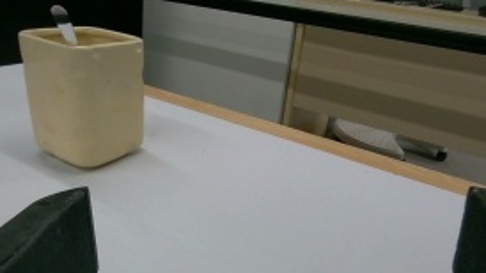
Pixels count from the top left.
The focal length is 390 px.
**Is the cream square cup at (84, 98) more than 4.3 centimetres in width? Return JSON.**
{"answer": true}

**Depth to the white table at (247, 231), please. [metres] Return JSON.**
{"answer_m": 0.289}

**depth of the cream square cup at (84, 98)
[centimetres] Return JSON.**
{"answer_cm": 30.7}

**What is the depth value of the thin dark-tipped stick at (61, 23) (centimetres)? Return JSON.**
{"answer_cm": 27.6}

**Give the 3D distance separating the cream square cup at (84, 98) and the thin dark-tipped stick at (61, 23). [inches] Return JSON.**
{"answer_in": 2.2}

